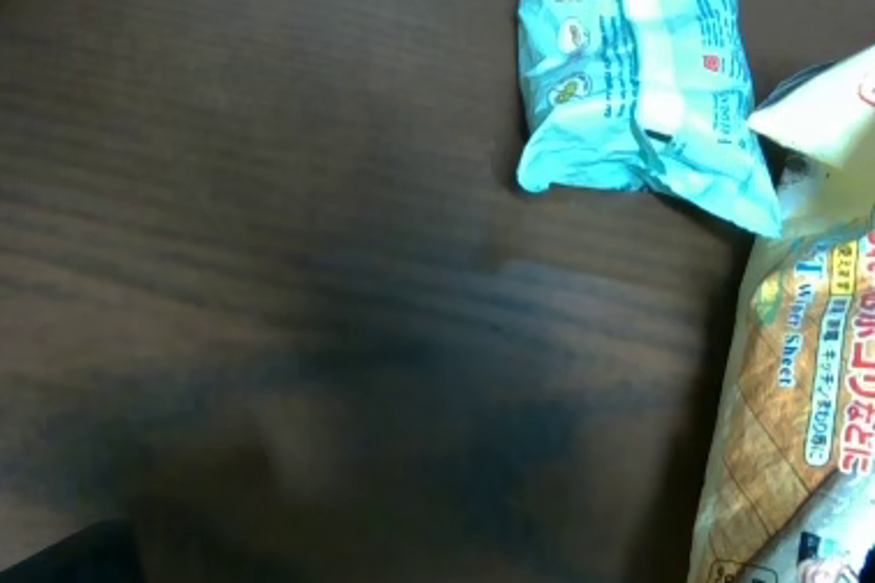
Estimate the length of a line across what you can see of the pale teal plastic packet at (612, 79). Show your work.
Physical size ≈ 6.8 cm
Edges: (521, 85), (747, 72)
Size in pixels = sqrt((747 - 521)^2 + (85 - 72)^2) = 226 px
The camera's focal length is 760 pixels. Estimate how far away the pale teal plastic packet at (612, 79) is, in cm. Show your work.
Depth = focal length * physical size / size in pixels = 760 * 6.8 / 226 = 22.9 cm
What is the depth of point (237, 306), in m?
0.195
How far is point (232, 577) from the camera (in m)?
0.171
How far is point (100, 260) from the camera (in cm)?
19.2
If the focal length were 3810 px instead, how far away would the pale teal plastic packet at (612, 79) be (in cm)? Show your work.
Depth = focal length * physical size / size in pixels = 3810 * 6.8 / 226 = 114.6 cm
